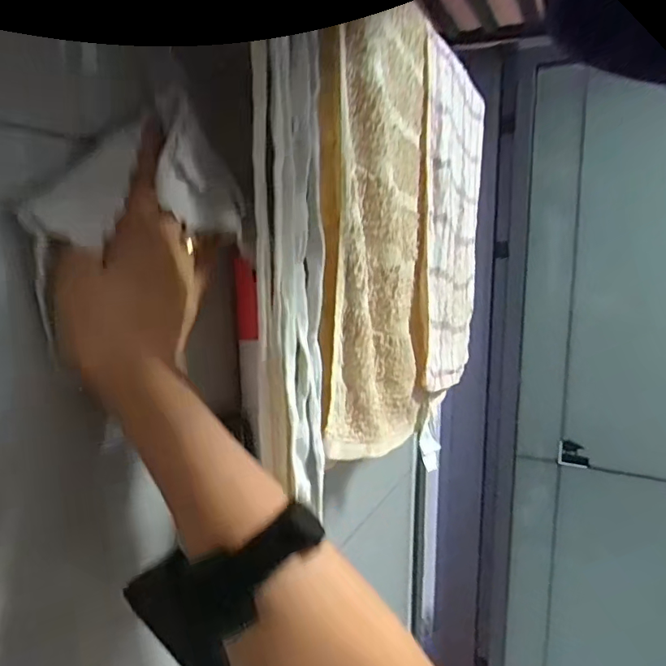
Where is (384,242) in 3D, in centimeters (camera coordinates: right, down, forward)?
(3.7, -6.5, 37.0)

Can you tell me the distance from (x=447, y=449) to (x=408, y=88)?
56.68 inches

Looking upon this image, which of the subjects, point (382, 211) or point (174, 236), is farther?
point (382, 211)

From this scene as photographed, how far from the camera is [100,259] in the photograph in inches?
10.05

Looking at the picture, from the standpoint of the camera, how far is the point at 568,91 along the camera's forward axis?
1.338 meters

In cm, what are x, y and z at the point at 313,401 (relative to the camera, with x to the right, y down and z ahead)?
(-1.2, 4.1, 30.6)

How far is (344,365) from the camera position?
34.2cm

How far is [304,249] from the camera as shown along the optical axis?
28.7 cm

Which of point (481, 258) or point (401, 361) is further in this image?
point (481, 258)

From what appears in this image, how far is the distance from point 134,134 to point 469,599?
5.900ft

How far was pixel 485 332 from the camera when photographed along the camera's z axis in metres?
1.550

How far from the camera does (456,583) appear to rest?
5.545 feet

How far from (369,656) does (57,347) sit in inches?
8.24

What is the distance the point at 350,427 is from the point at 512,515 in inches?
57.77

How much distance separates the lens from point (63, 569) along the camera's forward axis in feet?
0.929

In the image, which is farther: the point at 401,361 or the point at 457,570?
the point at 457,570

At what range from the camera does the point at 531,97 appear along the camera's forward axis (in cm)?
127.1

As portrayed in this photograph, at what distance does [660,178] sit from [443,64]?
0.699m

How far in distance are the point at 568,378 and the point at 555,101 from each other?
76.1cm

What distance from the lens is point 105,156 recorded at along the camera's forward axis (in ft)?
0.869

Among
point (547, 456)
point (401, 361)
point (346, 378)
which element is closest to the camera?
point (346, 378)

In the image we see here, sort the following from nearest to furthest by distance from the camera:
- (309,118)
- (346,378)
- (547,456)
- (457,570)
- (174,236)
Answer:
1. (309,118)
2. (174,236)
3. (346,378)
4. (547,456)
5. (457,570)

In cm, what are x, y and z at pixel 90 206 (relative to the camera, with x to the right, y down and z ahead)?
(-12.1, -6.3, 25.5)
